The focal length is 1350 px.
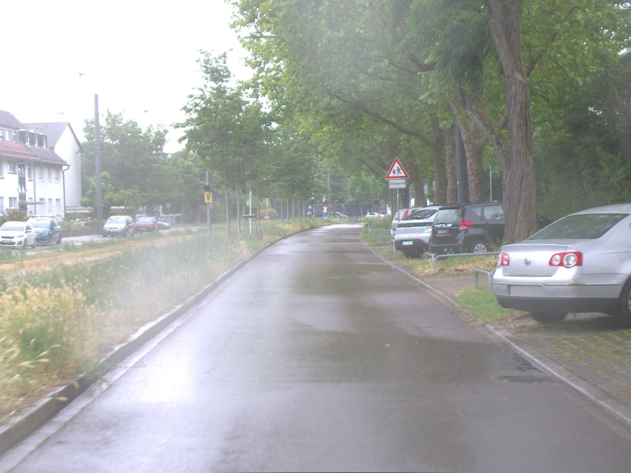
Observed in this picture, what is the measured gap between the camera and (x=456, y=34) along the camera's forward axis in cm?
3411

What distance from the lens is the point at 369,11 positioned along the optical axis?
135ft

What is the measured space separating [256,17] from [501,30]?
46.2ft

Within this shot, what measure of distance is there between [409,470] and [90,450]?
2067 mm

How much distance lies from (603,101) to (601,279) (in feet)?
93.9

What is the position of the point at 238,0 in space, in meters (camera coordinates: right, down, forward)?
(-2.80, -8.57, 49.41)

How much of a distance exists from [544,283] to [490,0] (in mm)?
20546

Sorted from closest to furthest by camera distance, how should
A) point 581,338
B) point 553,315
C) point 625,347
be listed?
point 625,347 < point 581,338 < point 553,315

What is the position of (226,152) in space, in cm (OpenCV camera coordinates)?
(-313, -293, 4741)

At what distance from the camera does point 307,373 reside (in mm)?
12677

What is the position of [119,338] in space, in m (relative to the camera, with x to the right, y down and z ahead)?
(-2.01, 1.04, 13.90)

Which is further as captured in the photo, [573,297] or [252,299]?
[252,299]

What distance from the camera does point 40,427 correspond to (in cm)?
934

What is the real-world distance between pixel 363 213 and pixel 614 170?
899 centimetres

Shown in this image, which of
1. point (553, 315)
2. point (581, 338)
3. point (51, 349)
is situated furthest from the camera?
point (553, 315)

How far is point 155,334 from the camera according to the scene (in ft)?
52.1

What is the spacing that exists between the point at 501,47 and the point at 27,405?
25486mm

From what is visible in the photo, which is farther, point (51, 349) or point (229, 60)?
point (229, 60)

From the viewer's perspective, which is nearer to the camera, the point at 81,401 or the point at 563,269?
the point at 81,401

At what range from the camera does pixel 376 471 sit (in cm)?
822

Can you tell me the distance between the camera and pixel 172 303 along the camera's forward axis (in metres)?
19.6

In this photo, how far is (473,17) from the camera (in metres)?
34.2

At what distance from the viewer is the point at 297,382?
480 inches
